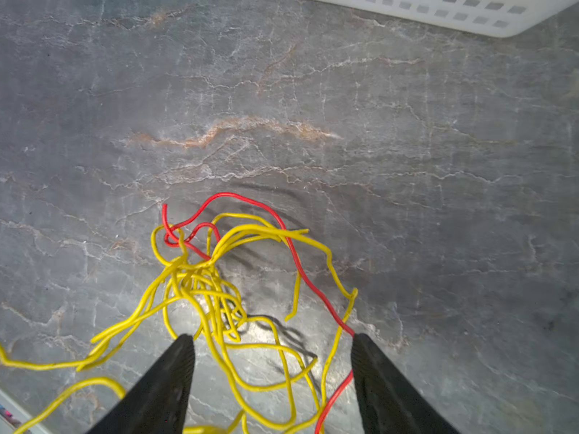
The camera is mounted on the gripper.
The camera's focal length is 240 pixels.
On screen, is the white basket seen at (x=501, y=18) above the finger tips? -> yes
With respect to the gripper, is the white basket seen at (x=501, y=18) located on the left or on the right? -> right
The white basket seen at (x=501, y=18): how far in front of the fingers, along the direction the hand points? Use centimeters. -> 9.7
